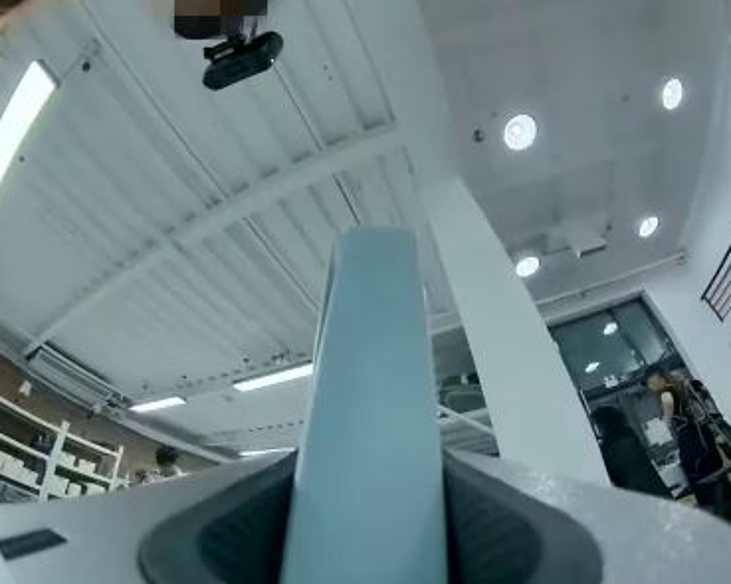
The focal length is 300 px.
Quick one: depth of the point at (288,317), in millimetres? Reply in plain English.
Measured from the camera, the point at (288,317) is 2914 mm away.
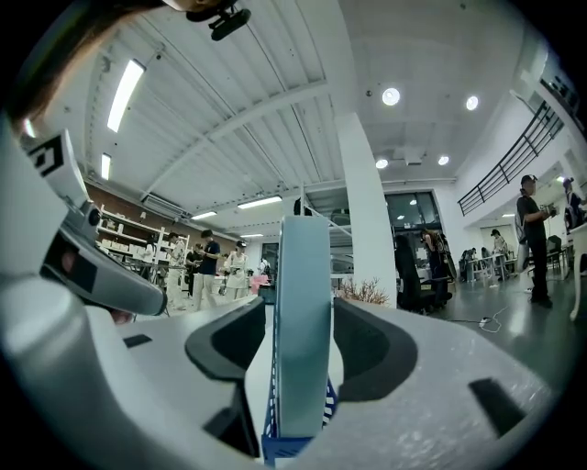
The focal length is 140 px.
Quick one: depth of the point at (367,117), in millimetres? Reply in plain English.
Measured from the camera, the point at (367,117) is 3466 mm away.
